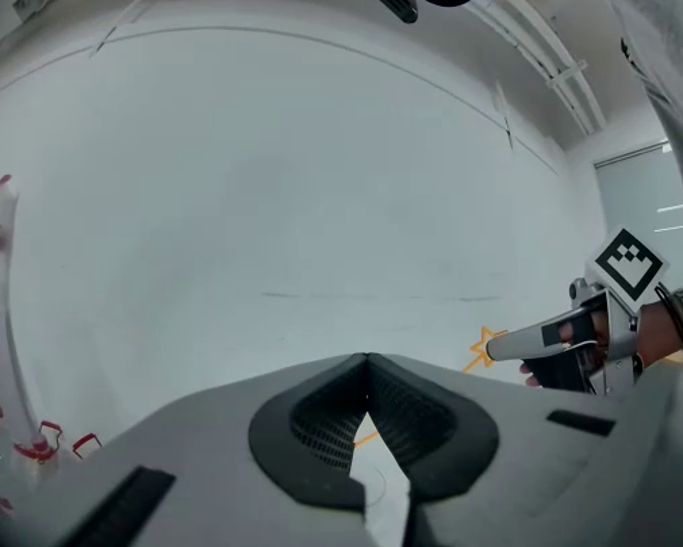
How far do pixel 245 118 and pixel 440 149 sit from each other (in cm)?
74.4

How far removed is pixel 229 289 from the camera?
0.531 metres

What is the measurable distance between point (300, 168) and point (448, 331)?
0.776 metres

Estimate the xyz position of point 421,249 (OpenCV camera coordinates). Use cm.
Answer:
(28.0, -8.2, 67.7)

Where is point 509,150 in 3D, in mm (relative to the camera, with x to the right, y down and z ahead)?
(978, -715, 839)

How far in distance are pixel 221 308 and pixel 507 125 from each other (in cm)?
175.7

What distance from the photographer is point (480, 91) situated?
2.590ft

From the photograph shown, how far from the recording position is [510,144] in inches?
33.35

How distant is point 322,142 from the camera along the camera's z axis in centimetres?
58.1

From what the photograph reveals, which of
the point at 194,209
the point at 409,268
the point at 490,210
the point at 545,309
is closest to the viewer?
the point at 194,209

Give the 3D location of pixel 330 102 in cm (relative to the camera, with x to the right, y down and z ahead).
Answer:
(-5.2, -59.8, 57.9)

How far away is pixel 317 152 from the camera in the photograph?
0.577 meters

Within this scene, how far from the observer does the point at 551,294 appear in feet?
3.178

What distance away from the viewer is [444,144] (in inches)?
27.70

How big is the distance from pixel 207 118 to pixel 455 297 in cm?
107.5

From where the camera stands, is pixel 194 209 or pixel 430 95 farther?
pixel 430 95

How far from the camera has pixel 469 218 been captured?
2.429 feet

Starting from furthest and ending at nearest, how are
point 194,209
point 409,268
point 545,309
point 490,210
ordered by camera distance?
point 545,309 → point 490,210 → point 409,268 → point 194,209

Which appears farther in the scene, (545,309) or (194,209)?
(545,309)

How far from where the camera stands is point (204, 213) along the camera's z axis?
50.8cm

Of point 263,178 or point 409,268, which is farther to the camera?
point 409,268

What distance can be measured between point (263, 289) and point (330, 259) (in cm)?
20.8

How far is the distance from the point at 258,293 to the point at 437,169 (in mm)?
777
